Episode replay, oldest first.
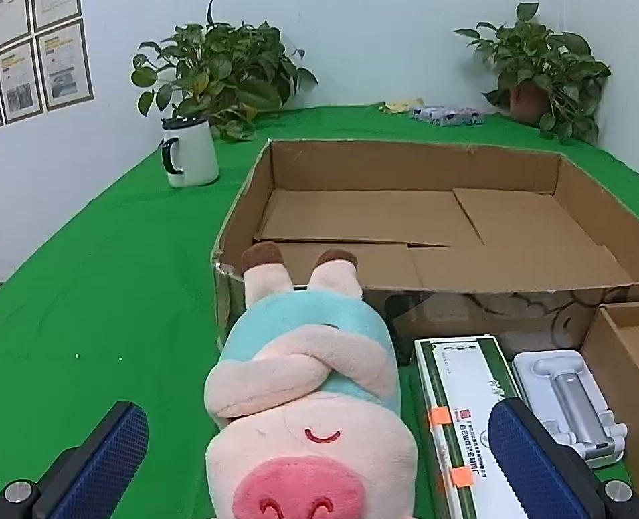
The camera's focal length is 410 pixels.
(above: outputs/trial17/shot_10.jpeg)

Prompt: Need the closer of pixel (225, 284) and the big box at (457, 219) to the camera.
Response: pixel (225, 284)

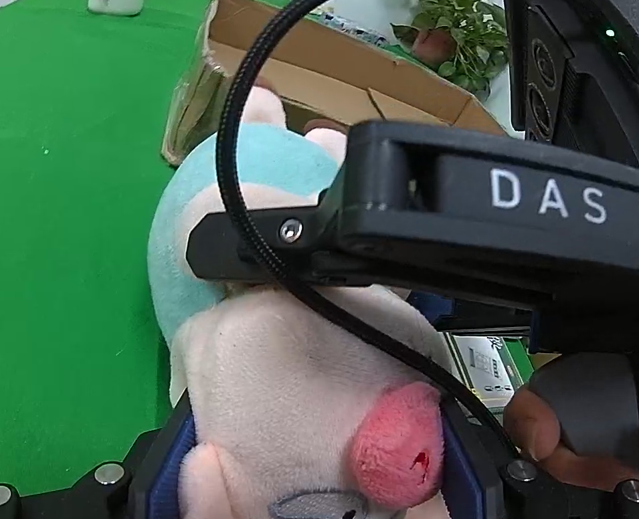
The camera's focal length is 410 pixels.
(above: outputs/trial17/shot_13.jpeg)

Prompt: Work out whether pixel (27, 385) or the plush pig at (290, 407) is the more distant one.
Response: pixel (27, 385)

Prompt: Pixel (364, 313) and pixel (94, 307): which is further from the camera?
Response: pixel (94, 307)

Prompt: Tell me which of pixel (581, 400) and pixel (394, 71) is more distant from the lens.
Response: pixel (394, 71)

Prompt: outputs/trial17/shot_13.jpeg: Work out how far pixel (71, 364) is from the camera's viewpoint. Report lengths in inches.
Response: 6.6

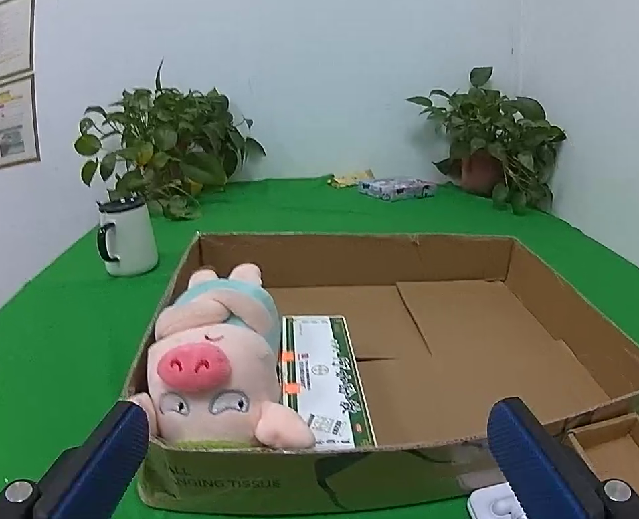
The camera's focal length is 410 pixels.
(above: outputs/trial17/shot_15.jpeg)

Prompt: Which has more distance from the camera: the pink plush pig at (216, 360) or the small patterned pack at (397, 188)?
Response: small patterned pack

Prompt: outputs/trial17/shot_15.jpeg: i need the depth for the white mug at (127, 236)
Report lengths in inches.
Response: 24.2

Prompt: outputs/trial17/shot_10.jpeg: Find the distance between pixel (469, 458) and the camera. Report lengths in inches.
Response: 7.4

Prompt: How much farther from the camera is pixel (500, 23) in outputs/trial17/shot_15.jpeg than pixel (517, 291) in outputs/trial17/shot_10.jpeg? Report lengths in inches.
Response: 32.4

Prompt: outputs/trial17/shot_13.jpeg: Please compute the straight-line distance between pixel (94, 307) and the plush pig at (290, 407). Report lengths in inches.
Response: 6.1

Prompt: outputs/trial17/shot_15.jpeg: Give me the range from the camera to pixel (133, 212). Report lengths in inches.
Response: 24.3

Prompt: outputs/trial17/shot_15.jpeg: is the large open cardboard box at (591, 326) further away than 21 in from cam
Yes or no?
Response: No

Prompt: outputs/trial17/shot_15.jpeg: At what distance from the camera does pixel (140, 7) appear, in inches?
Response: 41.0

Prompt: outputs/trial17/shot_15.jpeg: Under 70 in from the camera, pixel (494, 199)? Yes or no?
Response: Yes

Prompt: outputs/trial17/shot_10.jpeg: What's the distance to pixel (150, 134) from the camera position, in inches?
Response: 56.5

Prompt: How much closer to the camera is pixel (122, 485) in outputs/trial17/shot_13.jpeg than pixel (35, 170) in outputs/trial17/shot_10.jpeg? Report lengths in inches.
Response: 60.0

